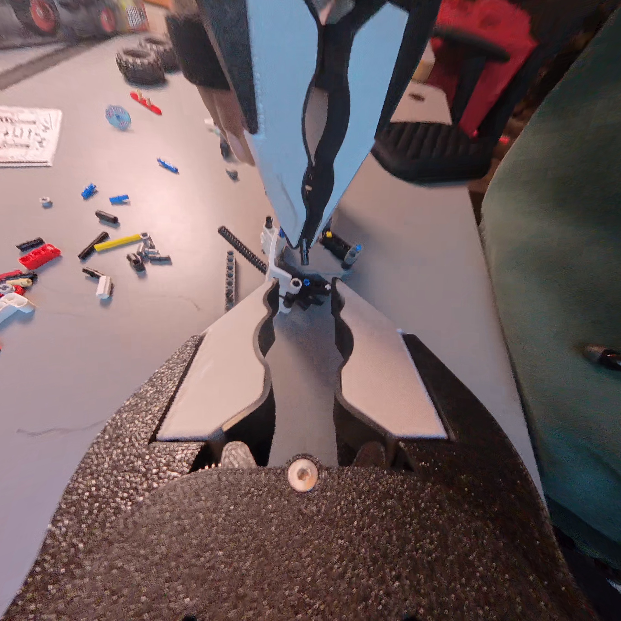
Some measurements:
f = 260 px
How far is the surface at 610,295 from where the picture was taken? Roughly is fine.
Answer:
17 cm.
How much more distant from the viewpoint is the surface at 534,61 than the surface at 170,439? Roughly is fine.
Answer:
70 cm.
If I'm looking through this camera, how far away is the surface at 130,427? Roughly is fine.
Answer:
6 cm.
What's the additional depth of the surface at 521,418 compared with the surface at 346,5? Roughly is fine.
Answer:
10 cm.
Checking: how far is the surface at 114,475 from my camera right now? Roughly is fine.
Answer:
6 cm.
